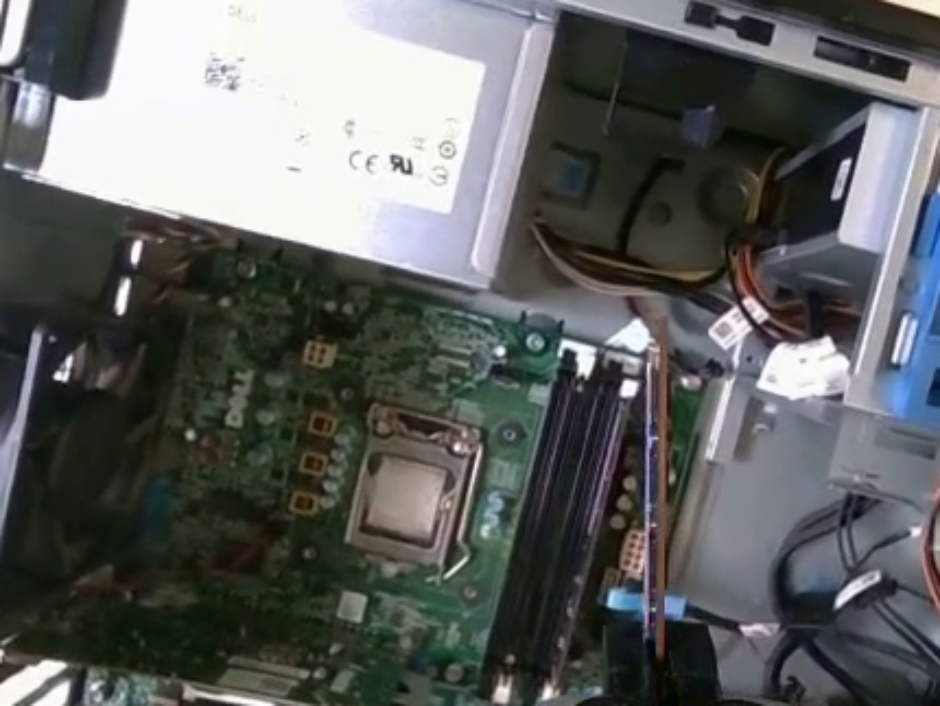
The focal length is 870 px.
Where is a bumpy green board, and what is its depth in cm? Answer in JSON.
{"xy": [243, 593], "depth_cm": 39.4}
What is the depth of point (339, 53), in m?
0.238
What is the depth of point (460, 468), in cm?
38.8
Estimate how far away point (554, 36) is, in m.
0.240
